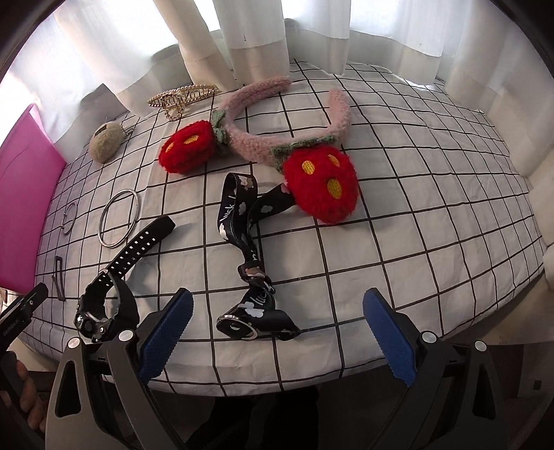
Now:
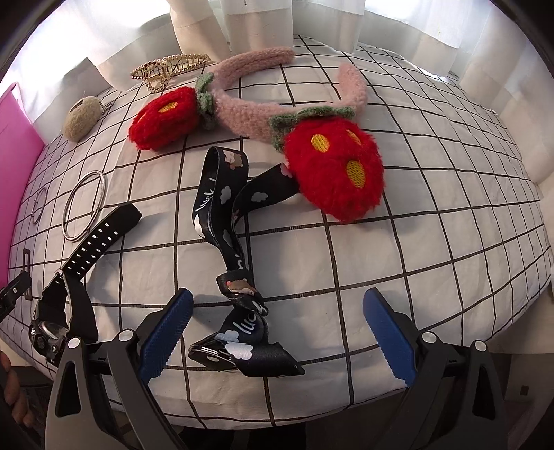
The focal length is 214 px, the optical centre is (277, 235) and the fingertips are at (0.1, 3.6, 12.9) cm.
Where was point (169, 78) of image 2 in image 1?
[184, 107]
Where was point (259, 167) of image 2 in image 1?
[266, 186]
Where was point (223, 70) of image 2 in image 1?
[231, 103]
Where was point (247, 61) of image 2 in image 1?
[251, 92]
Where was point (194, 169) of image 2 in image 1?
[215, 188]
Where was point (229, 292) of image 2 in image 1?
[247, 276]
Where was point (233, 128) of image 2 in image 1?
[244, 156]
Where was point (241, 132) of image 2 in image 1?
[250, 159]
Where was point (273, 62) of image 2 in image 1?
[273, 91]
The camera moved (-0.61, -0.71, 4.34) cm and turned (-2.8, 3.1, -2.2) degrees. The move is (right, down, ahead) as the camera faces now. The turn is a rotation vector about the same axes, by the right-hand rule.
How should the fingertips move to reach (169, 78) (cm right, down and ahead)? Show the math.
Same point in image 1: (184, 107)
Lens distortion: too large to triangulate
Estimated depth ~ 17.5 cm
Right of the camera ~ -12.7 cm
Down from the camera ~ -18.3 cm
Offset = (right, down, depth) - fingertips = (-12.7, -18.3, 17.5) - (0.1, 3.6, 12.9) = (-12.8, -21.9, 4.6) cm
Between the fingers? no
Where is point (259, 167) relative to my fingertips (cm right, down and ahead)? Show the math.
Same point in image 1: (266, 186)
Lens distortion: small
With the camera's turn undone = (266, 186) rotated by (2.8, -3.1, 2.2) degrees = (256, 174)
Shift in y = 174 - 167 = 7 px, too small to triangulate
Estimated depth ~ 13.5 cm
Right of the camera = (x - centre x) * depth / focal length = (259 - 277) * 13.5 / 214 = -1.1 cm
Down from the camera = (y - centre y) * depth / focal length = (167 - 235) * 13.5 / 214 = -4.3 cm
Offset = (right, down, depth) - fingertips = (-1.1, -4.3, 13.5) - (0.1, 3.6, 12.9) = (-1.2, -7.9, 0.6) cm
Between the fingers? no
